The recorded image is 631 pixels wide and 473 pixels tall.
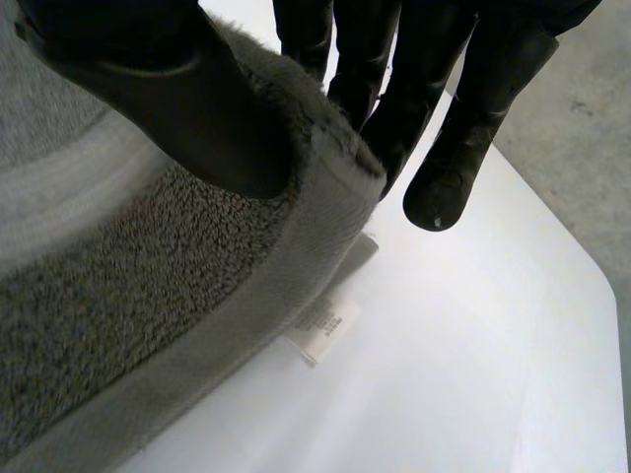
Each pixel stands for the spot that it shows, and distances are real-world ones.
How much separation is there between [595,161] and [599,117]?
0.184 ft

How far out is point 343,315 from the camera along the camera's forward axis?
0.224 metres

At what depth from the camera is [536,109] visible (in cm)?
51.8

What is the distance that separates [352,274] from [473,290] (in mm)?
131

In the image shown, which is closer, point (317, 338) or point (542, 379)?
point (317, 338)

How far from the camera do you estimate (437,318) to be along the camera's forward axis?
0.893 feet

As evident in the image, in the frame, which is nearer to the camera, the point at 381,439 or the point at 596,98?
the point at 381,439

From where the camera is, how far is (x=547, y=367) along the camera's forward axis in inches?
12.98

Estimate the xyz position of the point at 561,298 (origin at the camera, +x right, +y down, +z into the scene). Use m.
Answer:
(0.271, 0.071, 0.419)

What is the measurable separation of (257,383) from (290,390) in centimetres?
1.7

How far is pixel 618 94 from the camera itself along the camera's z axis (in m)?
0.465

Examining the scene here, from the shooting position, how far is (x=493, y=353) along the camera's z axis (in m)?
0.290

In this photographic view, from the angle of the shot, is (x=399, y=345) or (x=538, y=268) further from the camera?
(x=538, y=268)

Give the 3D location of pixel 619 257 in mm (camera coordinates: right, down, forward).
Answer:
(431, 34, 538)

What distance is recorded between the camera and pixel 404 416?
8.57 inches

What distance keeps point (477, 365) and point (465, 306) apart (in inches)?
1.76

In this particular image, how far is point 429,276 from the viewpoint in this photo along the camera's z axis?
29.1cm

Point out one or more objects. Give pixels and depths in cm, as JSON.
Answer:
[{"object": "small white label", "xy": [324, 330], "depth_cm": 21.2}]
